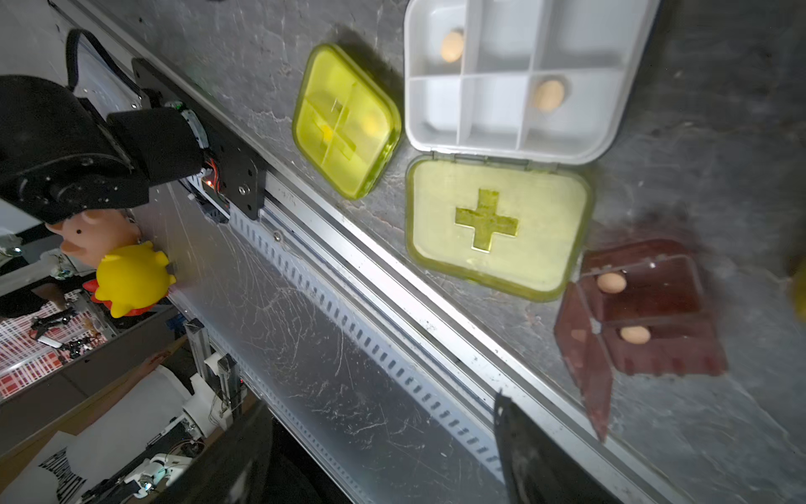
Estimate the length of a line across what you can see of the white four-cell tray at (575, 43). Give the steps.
True size ≈ 10.2 cm
Edges: (405, 82), (631, 82)
Size in pixels = 631 - 405 = 226 px
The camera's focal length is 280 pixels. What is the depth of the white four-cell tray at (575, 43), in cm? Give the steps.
Depth = focal length * true size / size in pixels = 280 * 10.2 / 226 = 12.6 cm
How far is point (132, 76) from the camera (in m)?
0.333
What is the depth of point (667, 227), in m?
0.128
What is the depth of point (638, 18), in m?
0.106
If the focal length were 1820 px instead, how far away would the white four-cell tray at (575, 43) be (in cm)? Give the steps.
Depth = focal length * true size / size in pixels = 1820 * 10.2 / 226 = 82.1 cm
